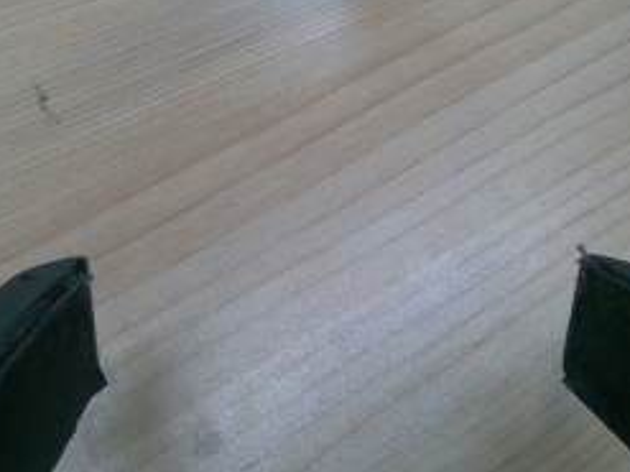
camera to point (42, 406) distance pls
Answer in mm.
75mm
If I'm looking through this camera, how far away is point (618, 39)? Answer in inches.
6.5in
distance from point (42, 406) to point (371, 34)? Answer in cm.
13.2cm
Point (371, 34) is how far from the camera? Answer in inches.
6.4in
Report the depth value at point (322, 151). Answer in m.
0.142m
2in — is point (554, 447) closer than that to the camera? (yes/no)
no
